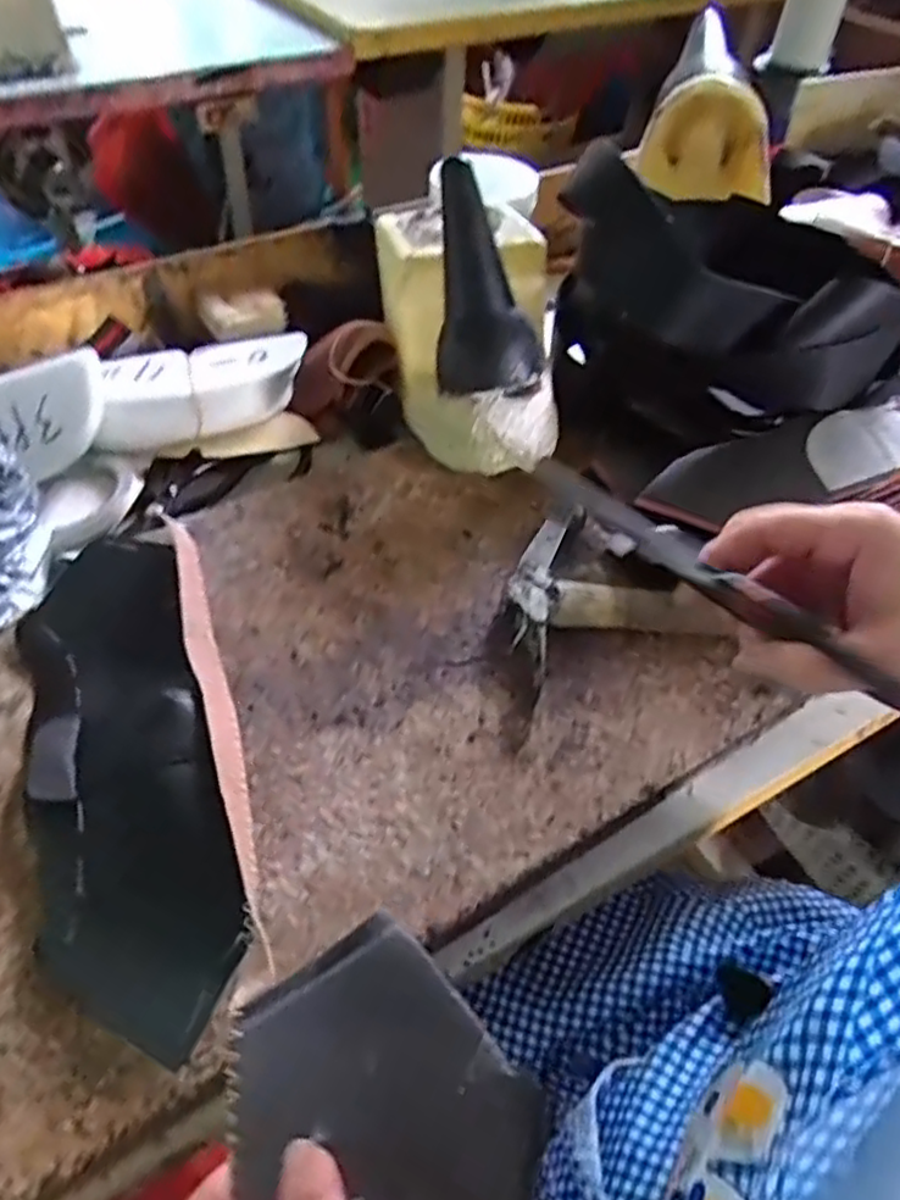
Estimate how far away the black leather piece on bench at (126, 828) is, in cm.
37.5
